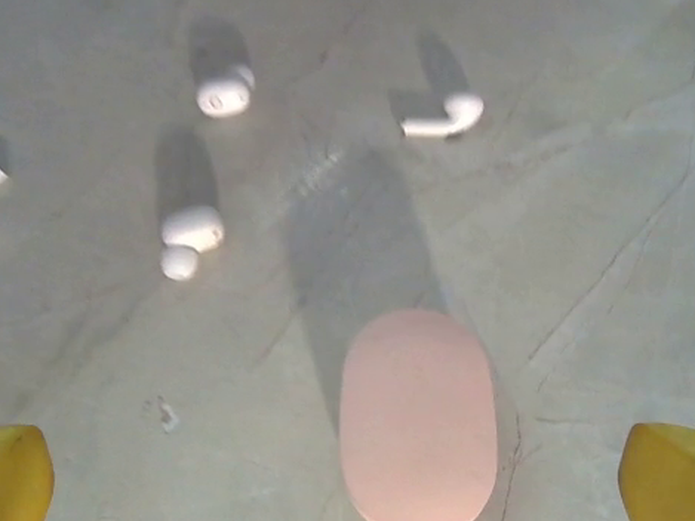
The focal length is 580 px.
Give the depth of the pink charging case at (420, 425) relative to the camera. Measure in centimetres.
15.1 cm

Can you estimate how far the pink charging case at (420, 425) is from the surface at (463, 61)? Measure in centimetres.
16.1 cm

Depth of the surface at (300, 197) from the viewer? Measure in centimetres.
21.5 cm

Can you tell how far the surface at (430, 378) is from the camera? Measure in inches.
6.1 in

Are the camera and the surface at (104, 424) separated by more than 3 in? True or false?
True

